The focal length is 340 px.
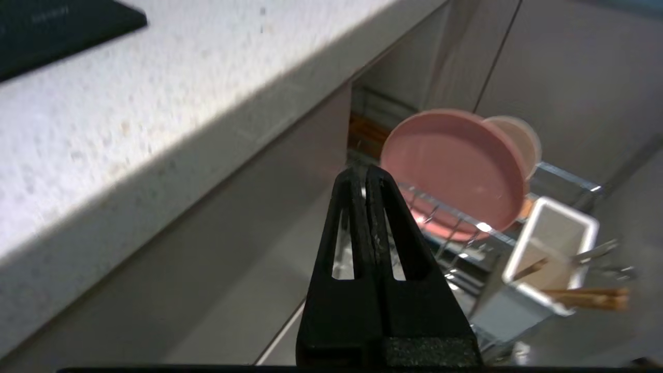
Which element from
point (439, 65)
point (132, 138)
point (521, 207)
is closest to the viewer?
point (132, 138)

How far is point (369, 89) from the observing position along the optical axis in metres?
0.71

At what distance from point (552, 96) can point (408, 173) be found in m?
0.28

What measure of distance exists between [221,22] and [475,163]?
363 mm

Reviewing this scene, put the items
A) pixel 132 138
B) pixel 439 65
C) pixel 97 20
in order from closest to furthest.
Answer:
pixel 132 138 → pixel 97 20 → pixel 439 65

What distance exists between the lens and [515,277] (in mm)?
429

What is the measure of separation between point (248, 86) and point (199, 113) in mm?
34

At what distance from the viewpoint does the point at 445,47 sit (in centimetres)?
57.4

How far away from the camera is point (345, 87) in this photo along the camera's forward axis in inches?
12.38

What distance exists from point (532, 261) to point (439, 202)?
14.2 centimetres

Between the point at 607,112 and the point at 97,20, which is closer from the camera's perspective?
the point at 97,20

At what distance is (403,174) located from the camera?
0.55 meters

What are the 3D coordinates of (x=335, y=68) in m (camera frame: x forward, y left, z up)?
(0.250, -0.003, 0.091)

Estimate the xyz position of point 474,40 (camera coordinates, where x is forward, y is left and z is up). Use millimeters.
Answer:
(586, -250, 263)

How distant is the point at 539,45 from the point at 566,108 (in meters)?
0.12

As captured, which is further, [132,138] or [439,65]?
[439,65]

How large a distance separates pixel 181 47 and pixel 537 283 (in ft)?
1.51

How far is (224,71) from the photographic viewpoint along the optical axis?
20.2cm

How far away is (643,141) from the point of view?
0.53 metres

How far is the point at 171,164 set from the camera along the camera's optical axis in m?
0.17

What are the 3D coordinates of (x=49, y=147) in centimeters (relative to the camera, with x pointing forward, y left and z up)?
(15.4, 12.9, 2.0)

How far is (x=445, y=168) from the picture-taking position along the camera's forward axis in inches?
19.45

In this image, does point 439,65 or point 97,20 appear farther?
point 439,65
